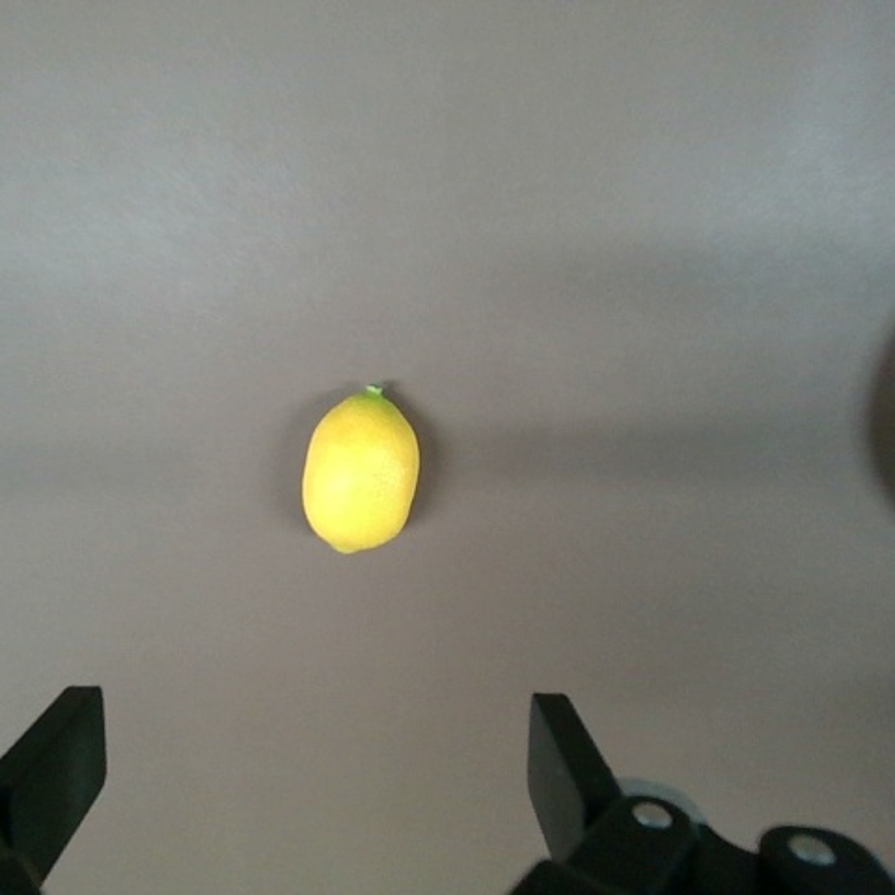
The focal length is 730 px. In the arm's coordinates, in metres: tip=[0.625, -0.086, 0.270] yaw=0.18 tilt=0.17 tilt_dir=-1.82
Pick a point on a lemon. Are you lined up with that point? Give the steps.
Lemon: at (364, 452)
Where the gripper would land: (374, 472)
Error right in the image ≈ -0.005 m
Error up in the image ≈ 0.010 m
Image right, in the arm's axes = (cos(yaw), sin(yaw)) = (cos(0.18), sin(0.18)) = (0.984, 0.179)
Image up, in the arm's axes = (-sin(yaw), cos(yaw)) = (-0.179, 0.984)
Move = error right × image right + error up × image up = -0.005 × (0.984, 0.179) + 0.010 × (-0.179, 0.984) = (-0.007, 0.009) m
New position = tip + move = (0.625, -0.086) + (-0.007, 0.009) = (0.618, -0.077) m
Distance to move = √((-0.007)² + 0.009²) = 0.011 m
Lined up (within 0.02 m)? 0.011 < 0.02, so yes
